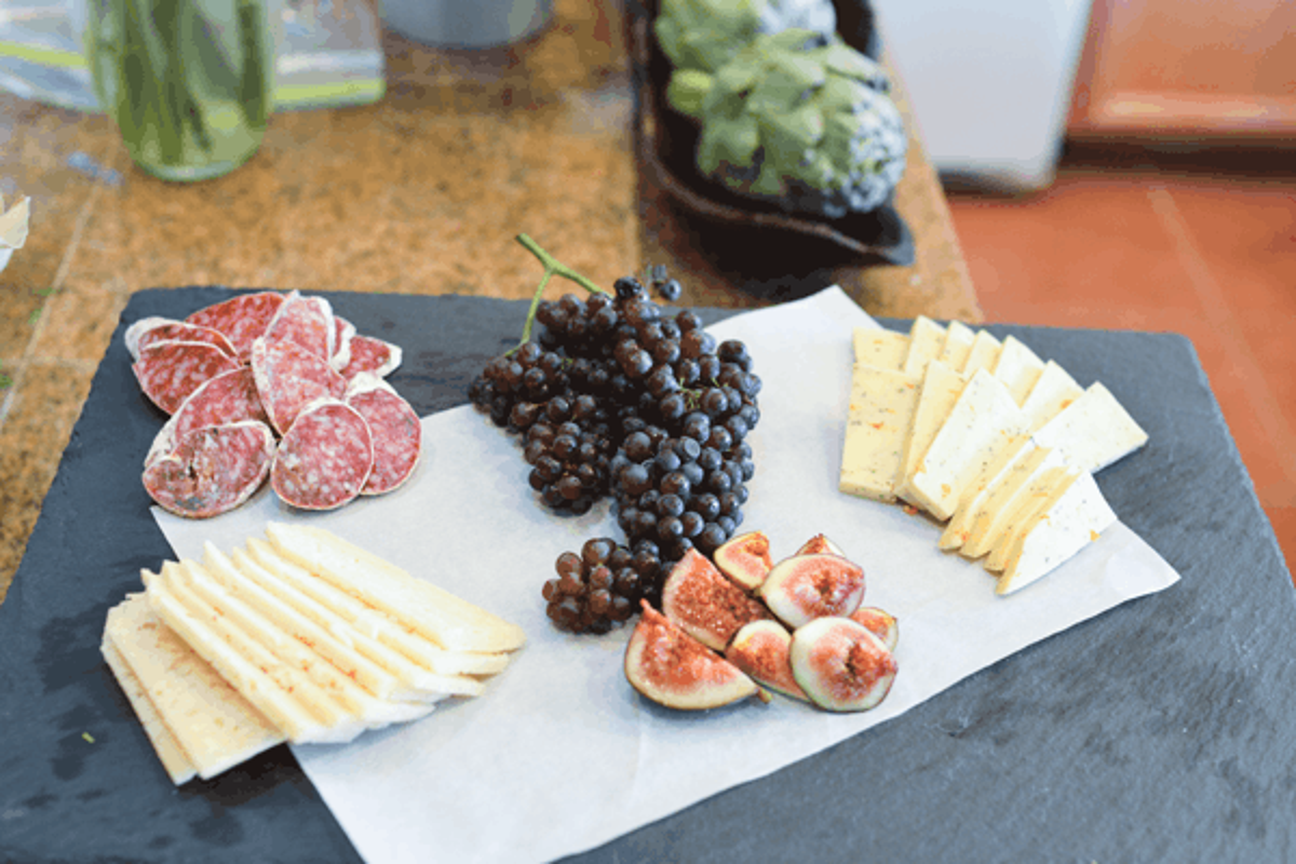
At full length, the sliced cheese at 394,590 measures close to 9.3 centimetres.
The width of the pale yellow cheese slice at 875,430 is 2.3 centimetres.
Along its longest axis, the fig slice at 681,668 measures 4.8 centimetres.
